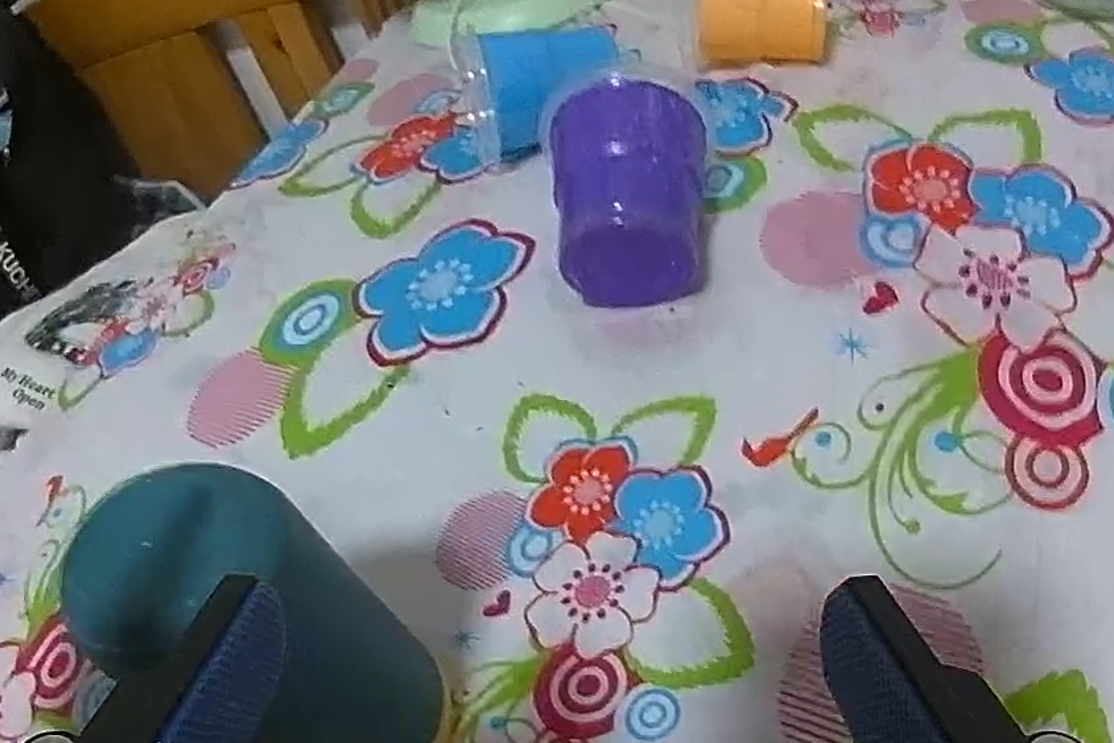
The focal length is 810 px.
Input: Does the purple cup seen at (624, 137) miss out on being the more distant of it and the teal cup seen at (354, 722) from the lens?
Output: No
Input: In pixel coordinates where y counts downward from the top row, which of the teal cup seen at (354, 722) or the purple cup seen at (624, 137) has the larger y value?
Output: The teal cup
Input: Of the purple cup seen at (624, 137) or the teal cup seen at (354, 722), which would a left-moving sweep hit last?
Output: The teal cup
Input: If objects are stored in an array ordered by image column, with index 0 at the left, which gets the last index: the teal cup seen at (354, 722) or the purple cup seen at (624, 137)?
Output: The purple cup
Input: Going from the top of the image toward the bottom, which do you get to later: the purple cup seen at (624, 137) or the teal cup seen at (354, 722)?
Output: The teal cup
